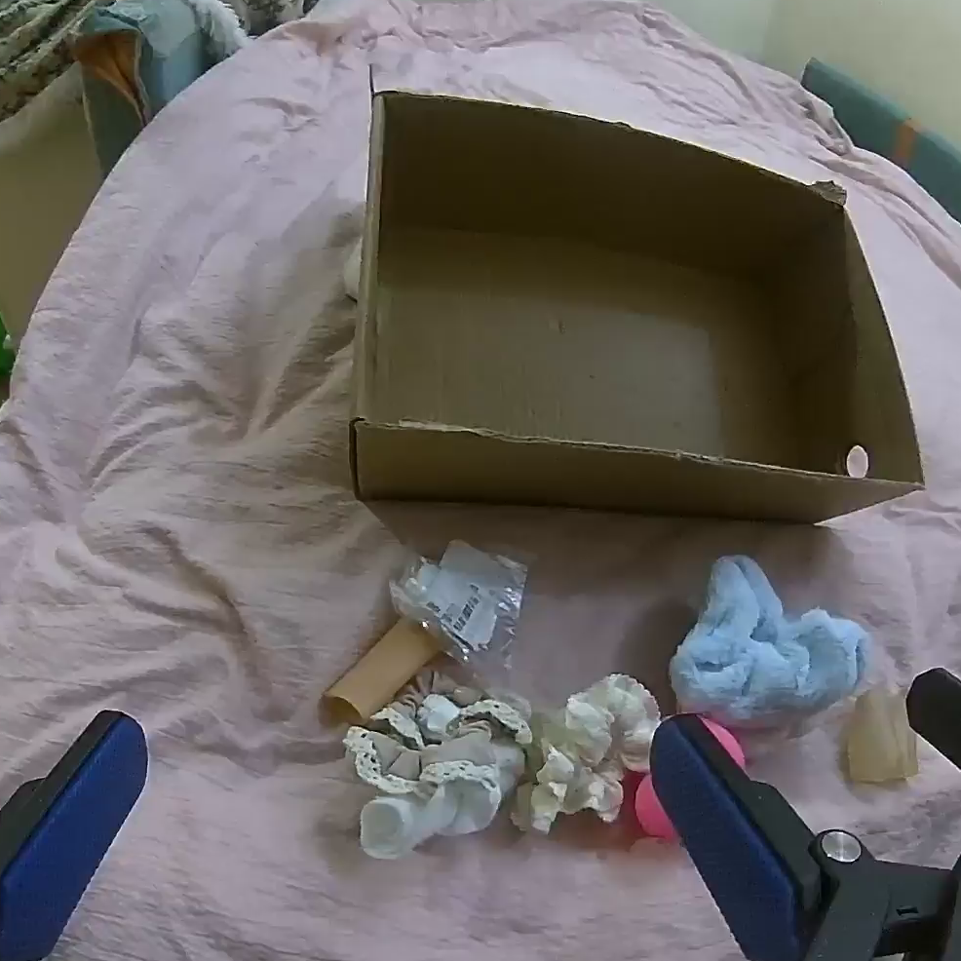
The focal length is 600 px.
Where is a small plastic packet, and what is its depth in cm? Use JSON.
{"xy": [463, 595], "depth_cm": 24.3}
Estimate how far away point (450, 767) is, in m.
0.173
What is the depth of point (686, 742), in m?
0.093
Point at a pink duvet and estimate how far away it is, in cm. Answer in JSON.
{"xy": [175, 551], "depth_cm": 25.9}
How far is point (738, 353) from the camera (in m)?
0.333
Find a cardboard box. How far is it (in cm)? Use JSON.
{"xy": [598, 314], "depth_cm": 32.9}
